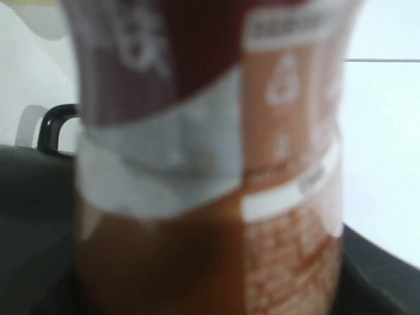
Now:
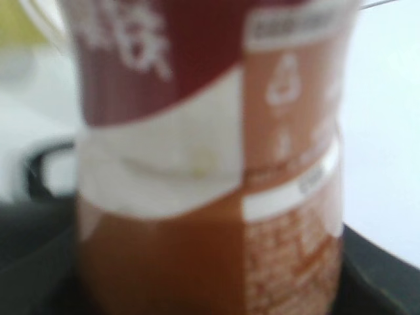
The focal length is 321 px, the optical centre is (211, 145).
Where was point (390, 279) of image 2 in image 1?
on the gripper
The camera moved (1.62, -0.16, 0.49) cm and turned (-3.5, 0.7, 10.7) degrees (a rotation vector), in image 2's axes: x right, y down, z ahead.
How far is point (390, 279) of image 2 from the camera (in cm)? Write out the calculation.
Match in image 1: it moves with the camera, so can't triangulate
Estimated depth ≈ 6.5 cm
